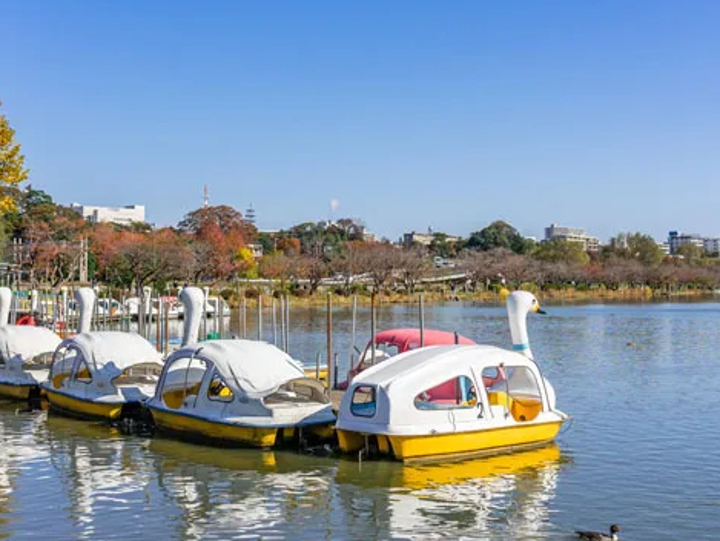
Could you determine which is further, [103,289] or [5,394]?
[103,289]

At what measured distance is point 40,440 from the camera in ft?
70.6

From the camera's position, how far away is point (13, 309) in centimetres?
4846

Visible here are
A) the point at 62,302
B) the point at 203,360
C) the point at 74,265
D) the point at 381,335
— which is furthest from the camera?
the point at 74,265

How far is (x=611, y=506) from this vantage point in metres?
16.0

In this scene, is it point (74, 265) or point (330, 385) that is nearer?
point (330, 385)

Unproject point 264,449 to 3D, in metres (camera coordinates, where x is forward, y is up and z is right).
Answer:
(19.44, -3.56, -1.90)

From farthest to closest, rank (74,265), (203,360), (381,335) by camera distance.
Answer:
(74,265)
(381,335)
(203,360)

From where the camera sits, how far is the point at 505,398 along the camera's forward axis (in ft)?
65.7

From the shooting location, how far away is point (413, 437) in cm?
1784

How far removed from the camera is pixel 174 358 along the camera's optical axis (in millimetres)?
21642

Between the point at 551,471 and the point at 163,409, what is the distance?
826cm

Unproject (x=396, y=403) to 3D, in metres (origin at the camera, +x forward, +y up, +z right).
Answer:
(17.88, -2.42, 0.67)

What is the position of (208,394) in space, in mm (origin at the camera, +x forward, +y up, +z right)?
(20402, -2595, -3198)

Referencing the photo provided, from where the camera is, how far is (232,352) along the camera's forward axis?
20.2 meters

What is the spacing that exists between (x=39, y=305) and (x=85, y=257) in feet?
62.2

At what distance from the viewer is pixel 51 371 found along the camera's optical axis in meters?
25.4

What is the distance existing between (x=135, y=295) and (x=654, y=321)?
120 feet

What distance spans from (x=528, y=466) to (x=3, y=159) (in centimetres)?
3044

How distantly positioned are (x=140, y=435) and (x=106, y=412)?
1.44 m

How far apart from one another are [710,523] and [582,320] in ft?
179

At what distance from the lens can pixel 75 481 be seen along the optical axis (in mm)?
17272
